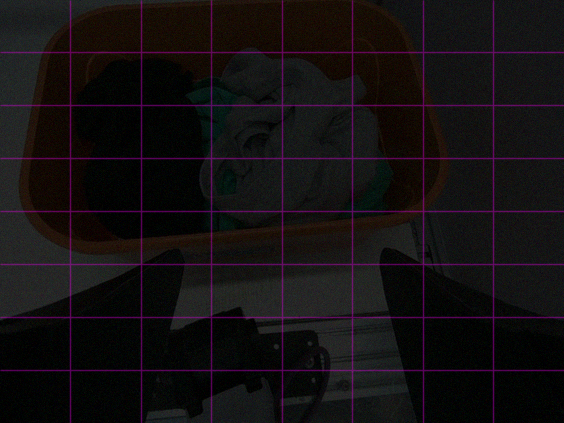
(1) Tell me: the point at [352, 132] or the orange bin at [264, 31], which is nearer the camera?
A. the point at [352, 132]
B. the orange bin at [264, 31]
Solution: A. the point at [352, 132]
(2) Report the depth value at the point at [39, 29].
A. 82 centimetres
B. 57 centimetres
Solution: B. 57 centimetres
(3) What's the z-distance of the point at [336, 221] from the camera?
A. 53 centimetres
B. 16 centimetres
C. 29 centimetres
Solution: C. 29 centimetres
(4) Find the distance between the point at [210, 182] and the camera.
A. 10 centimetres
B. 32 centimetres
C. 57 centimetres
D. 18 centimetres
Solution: B. 32 centimetres
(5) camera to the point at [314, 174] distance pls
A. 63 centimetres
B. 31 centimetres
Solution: B. 31 centimetres
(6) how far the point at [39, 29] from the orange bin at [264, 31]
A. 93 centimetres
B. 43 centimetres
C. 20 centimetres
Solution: B. 43 centimetres
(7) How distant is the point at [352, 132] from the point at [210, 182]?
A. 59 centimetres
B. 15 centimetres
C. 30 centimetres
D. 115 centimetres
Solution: B. 15 centimetres
